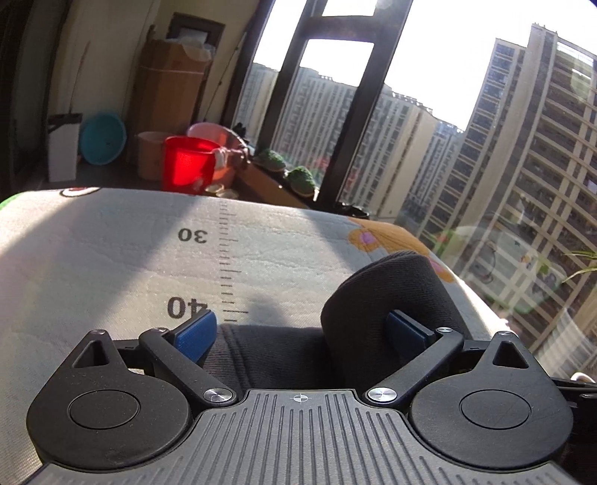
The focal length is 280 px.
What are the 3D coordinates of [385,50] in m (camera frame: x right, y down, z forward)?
(0.390, -0.892, 0.998)

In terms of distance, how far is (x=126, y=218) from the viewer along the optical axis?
260 millimetres

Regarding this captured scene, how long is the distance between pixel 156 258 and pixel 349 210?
1.095 metres

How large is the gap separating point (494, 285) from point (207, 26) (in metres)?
2.493

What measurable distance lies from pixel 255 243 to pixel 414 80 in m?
1.179

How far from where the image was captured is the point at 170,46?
128.6 cm

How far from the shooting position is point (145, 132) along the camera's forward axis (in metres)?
1.524

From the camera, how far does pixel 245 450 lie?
4.3cm

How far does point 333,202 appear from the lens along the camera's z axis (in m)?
1.364

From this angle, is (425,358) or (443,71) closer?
(425,358)

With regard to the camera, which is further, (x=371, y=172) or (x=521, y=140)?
(x=371, y=172)

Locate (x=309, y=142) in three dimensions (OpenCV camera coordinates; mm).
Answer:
(49, -591, 1518)

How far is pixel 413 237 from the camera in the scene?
0.497 metres

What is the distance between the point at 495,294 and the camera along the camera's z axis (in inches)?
35.65

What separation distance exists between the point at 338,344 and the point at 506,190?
3.502 feet

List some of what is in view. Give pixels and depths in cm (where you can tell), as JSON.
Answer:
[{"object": "red bucket", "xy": [188, 164], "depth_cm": 126.1}, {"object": "large windows", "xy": [428, 112]}, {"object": "dark grey knit garment", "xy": [387, 294], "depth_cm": 14.1}, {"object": "white padded mat", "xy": [112, 260], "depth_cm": 20.4}]

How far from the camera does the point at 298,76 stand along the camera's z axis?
1532 mm

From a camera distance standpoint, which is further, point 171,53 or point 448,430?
point 171,53
